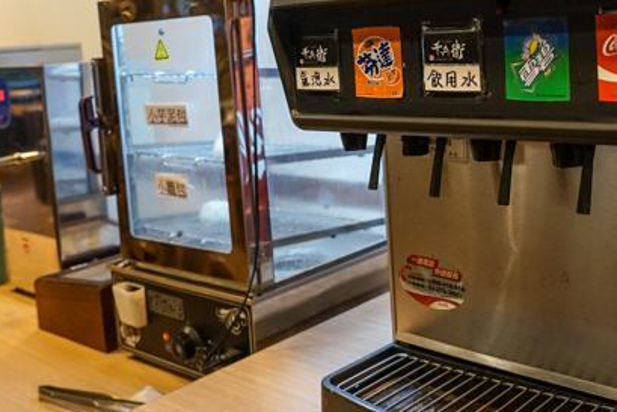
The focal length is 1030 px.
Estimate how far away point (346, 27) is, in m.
1.053
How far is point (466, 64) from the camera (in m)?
0.974
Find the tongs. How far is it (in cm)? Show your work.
Pixel: (88, 400)
Edges: (41, 393), (144, 403)
Span in pixels = √((144 - 41)² + (403 - 393)²) = 103 px
True span ≈ 14.4 cm
Distance = focal length · true span / span in pixels = 1030 · 14.4 / 103 = 144.0 cm
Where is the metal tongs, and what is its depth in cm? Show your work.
Pixel: (100, 406)
Edges: (41, 397), (160, 396)
Span in pixels = √((160 - 41)² + (397 - 396)²) = 119 px
True span ≈ 16.3 cm
Distance = focal length · true span / span in pixels = 1030 · 16.3 / 119 = 141.1 cm
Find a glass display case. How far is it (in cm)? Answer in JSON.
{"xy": [216, 141], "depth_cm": 154.3}
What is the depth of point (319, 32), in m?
1.072
